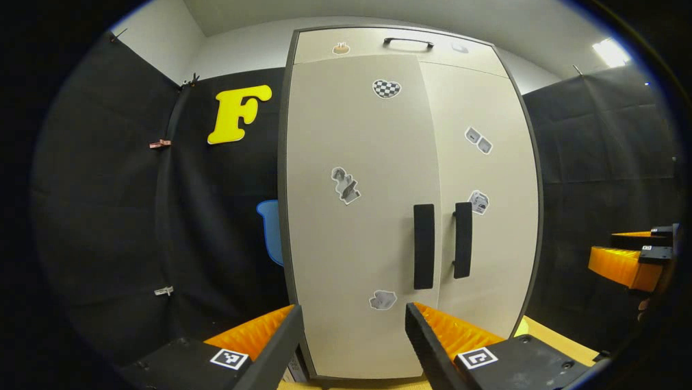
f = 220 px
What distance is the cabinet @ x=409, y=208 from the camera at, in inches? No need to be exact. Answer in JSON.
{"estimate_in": 13}
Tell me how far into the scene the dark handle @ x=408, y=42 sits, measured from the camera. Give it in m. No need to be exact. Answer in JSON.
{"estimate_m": 0.37}
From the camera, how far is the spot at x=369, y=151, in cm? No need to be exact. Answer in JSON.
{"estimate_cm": 34}
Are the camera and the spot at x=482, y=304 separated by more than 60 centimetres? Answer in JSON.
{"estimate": false}
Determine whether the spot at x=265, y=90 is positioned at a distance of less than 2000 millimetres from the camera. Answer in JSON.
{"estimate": true}
